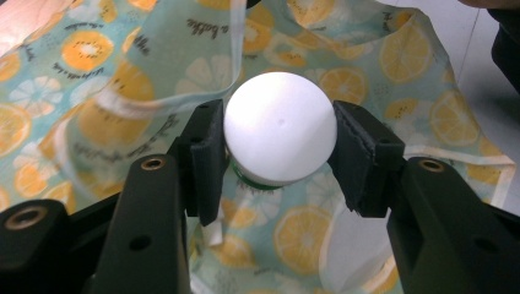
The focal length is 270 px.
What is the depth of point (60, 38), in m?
0.259
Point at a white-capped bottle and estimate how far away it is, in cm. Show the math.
Position in the image: (279, 129)
Edges: (255, 76), (305, 176)
Span in pixels = √((305 − 255)² + (176 − 76)²) = 112 px
Actual span ≈ 3.7 cm
Depth = focal length × actual span / span in pixels = 270 × 3.7 / 112 = 8.9 cm
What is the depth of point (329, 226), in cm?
21.6
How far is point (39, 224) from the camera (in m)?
0.055
